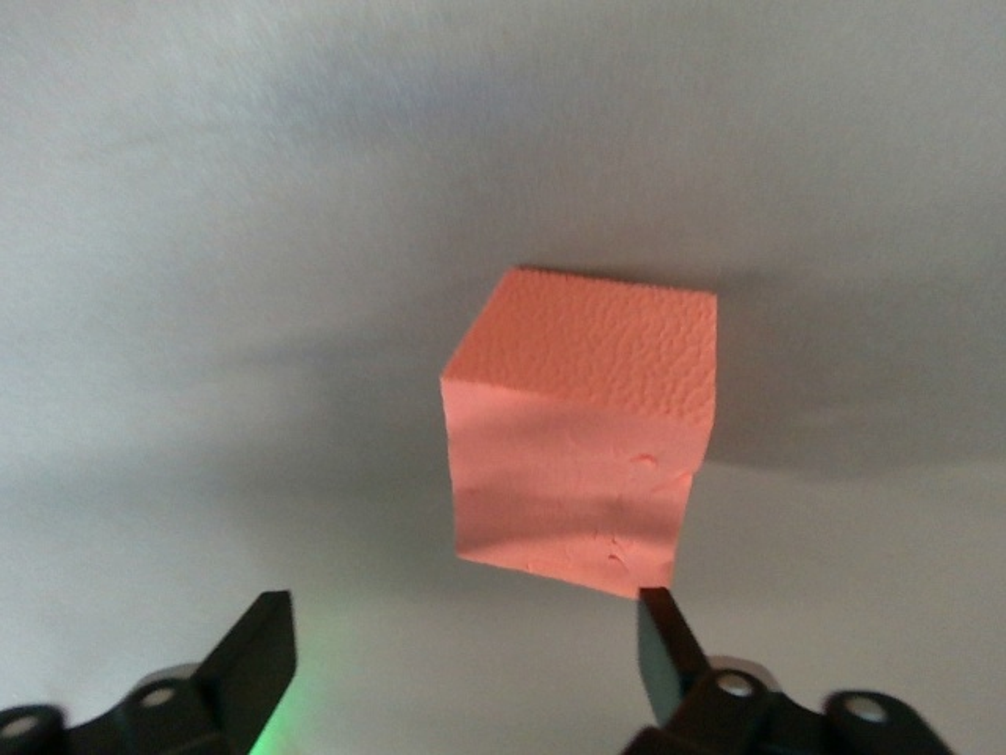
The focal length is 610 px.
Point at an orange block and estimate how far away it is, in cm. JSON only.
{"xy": [577, 386], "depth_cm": 13.3}
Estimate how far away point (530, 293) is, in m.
0.167
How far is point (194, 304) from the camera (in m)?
0.224
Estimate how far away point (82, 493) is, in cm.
32.0
